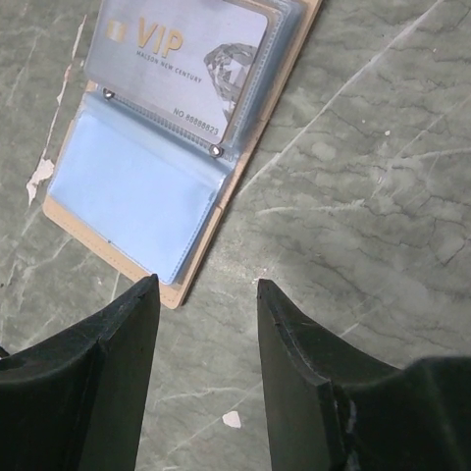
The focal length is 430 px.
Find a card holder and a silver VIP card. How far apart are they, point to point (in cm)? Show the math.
Card holder: pixel (137, 182), depth ≈ 21.0 cm
Silver VIP card: pixel (173, 53), depth ≈ 18.7 cm
Difference across the image ≈ 5.7 cm
Depth difference = 21.0 - 18.7 = 2.3 cm
Distance = √(difference across the image² + depth difference²) = √(5.7² + 2.3²) = 6.1 cm
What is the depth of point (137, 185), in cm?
21.0
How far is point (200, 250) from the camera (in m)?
0.20
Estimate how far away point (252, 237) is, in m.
0.19
